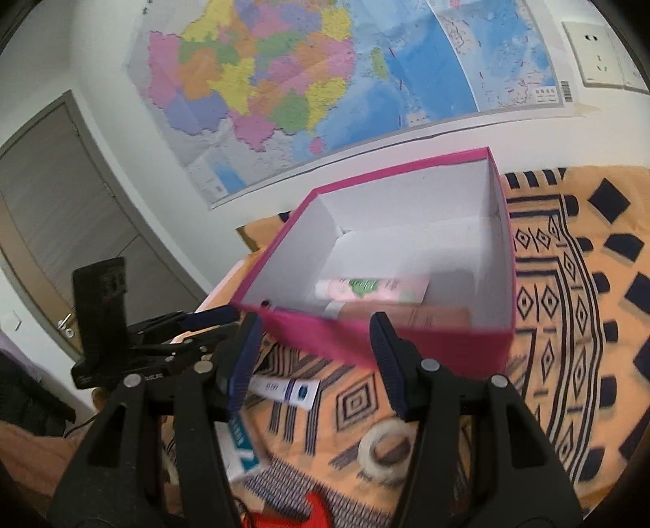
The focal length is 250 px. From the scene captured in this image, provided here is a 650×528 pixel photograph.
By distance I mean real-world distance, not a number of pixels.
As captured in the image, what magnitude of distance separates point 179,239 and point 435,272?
4.239 feet

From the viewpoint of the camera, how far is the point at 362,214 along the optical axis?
0.412 metres

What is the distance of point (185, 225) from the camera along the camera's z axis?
40.38 inches

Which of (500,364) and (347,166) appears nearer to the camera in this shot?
(500,364)

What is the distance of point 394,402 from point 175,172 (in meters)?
0.916

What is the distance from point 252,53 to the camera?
0.319 meters

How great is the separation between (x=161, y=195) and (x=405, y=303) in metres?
1.106

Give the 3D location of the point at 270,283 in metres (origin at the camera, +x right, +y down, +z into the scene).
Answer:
(-0.062, 0.039, 0.342)

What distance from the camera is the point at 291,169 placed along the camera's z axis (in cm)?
48.3

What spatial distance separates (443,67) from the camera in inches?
8.50

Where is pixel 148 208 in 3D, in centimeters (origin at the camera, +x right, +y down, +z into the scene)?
(-97.2, -27.4, 120.3)

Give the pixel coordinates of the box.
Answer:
[325,336]

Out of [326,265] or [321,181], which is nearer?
[326,265]

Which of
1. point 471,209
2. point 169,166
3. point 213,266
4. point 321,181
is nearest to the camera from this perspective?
point 471,209

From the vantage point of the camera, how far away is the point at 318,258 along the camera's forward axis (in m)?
0.420

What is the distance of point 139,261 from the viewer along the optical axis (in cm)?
117.4

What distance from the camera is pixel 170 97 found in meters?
0.489

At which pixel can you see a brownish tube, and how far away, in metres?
(406, 315), 0.249 metres

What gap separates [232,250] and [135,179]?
0.751 m
